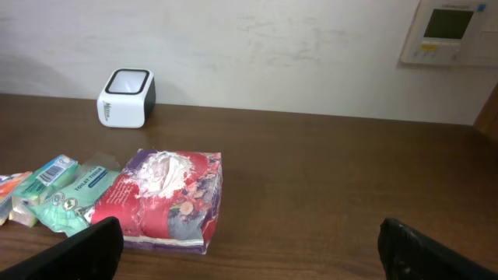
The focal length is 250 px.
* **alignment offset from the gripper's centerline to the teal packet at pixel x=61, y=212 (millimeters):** 193 left, then 106 down
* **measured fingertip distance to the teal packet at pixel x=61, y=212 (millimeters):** 256
